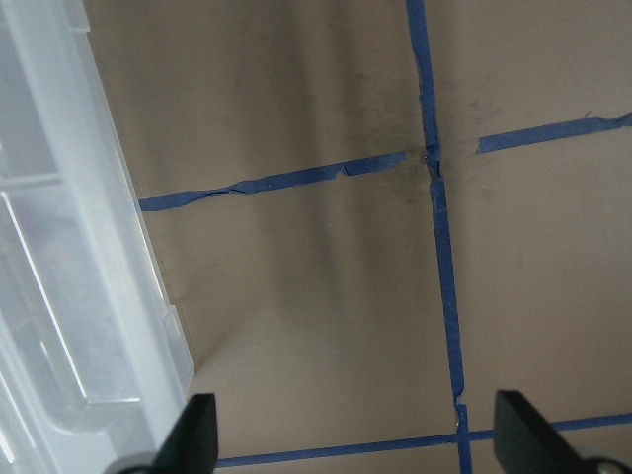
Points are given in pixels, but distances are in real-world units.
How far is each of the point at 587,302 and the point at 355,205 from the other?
0.597ft

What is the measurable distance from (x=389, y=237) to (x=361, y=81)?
105mm

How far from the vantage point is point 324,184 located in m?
0.305

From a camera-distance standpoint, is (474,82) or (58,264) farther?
(58,264)

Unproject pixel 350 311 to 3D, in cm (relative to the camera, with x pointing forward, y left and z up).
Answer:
(33.9, -2.1, -5.8)

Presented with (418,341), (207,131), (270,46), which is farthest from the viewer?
(418,341)

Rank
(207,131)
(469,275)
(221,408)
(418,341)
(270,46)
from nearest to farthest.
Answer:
(270,46) < (207,131) < (469,275) < (418,341) < (221,408)

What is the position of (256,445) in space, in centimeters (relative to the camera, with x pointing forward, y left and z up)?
(39.0, 5.6, -18.1)

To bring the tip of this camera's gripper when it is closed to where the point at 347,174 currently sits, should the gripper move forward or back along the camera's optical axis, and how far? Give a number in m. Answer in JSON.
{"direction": "forward", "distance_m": 0.143}

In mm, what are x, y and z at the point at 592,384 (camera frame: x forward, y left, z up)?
(352, -209, -117)

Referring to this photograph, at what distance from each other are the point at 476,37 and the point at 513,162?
0.081 meters

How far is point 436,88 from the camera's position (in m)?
0.280

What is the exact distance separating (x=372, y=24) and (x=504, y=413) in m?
0.223

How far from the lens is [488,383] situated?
0.356m

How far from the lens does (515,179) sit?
298mm

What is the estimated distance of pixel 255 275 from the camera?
1.089ft

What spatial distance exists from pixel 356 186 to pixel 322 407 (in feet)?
0.615

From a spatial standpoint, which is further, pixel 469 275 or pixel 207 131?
pixel 469 275

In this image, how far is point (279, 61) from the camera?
0.279m

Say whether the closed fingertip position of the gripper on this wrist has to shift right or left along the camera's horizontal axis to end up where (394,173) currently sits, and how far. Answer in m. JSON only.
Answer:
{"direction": "right", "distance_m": 0.037}

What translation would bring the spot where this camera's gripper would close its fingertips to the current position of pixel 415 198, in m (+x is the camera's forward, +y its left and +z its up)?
(0.146, -0.052, 0.084)

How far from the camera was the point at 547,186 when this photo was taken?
0.978 ft

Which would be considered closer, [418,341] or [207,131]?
[207,131]

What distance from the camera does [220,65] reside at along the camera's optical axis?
28.2cm

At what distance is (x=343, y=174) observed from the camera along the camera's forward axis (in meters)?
0.302

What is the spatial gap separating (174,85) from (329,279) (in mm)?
166

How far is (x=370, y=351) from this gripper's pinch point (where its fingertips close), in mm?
195
